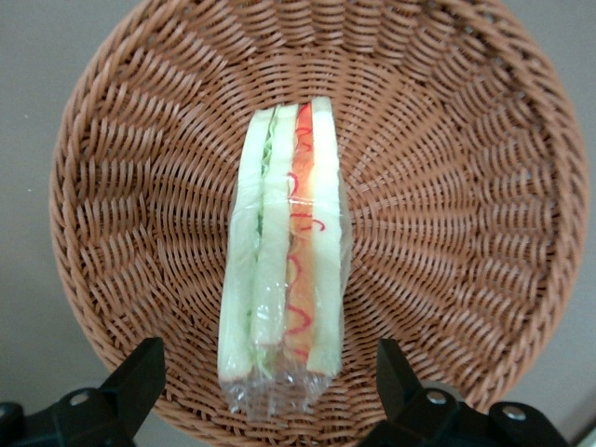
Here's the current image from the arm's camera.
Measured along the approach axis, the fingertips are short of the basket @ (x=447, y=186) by 0.078 meters.
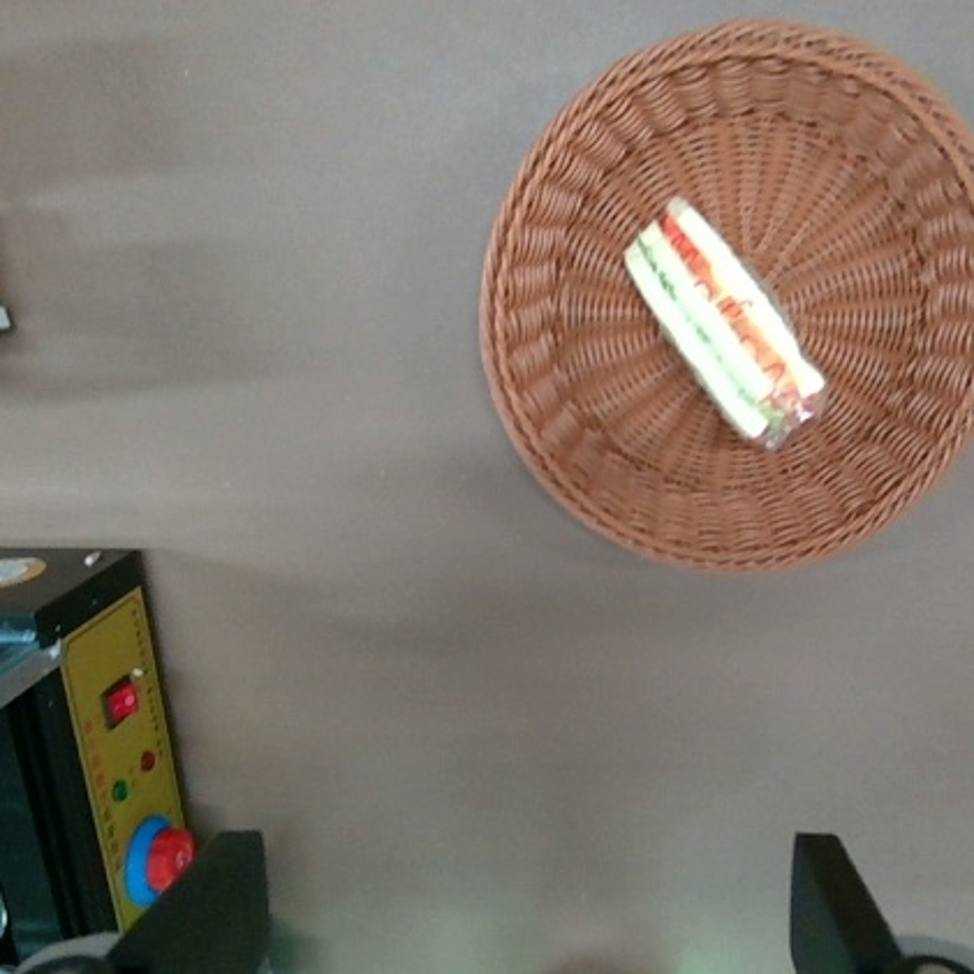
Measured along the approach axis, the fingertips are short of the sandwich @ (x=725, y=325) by 0.320 meters.
